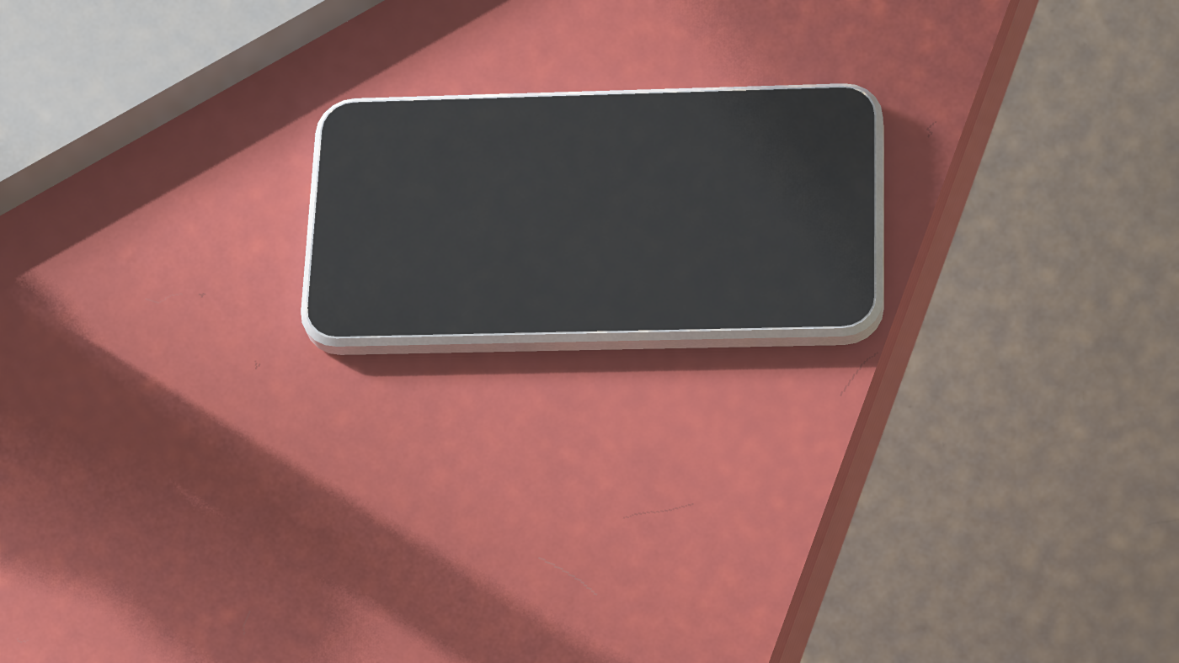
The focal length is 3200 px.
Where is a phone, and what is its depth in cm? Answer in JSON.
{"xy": [597, 220], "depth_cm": 78.6}
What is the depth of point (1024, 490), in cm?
162.5
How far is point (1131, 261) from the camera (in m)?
1.67
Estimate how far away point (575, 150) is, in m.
0.80
